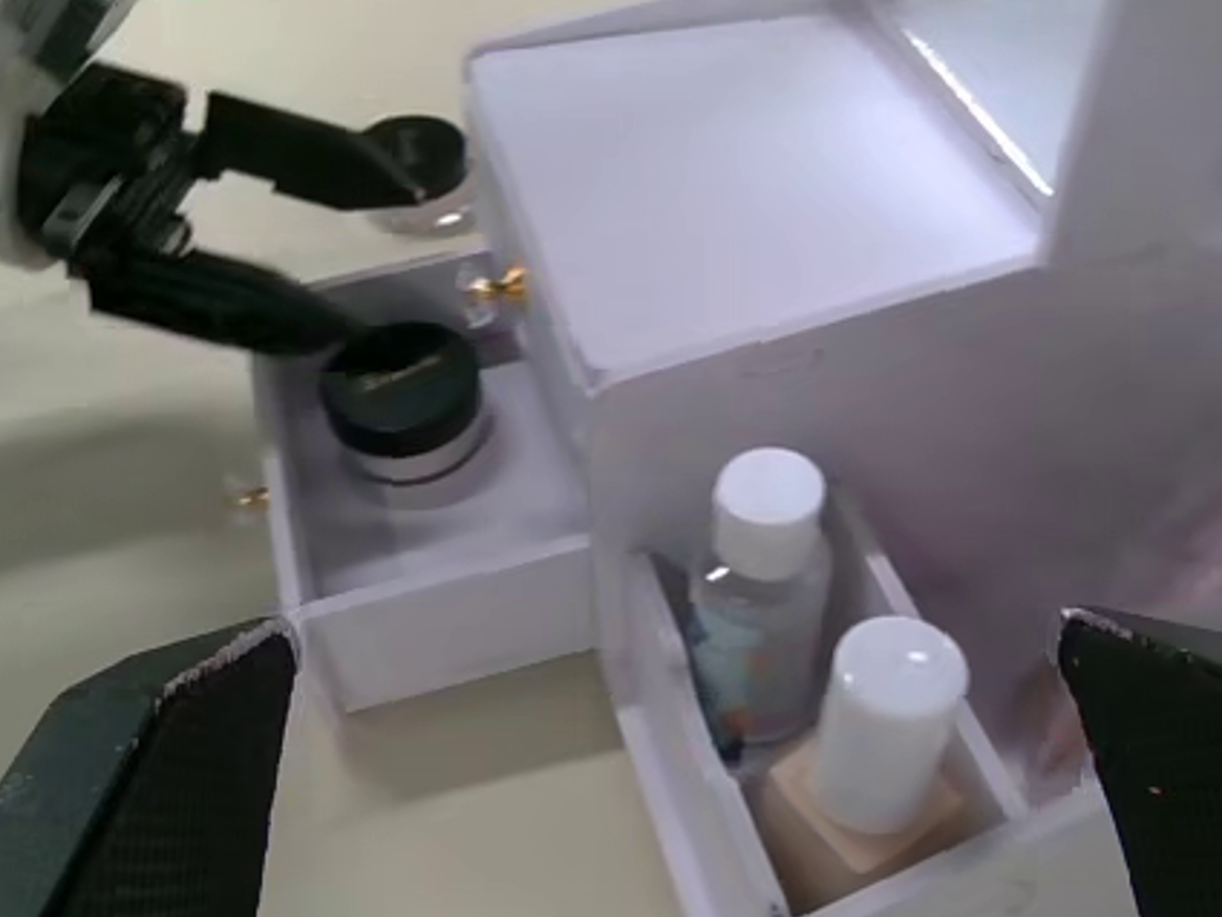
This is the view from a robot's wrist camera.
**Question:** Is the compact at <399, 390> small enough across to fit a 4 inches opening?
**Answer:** Yes

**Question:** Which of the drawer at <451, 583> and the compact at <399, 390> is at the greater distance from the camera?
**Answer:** The compact

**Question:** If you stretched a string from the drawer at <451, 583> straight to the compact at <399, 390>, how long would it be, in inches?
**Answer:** 3.6 inches

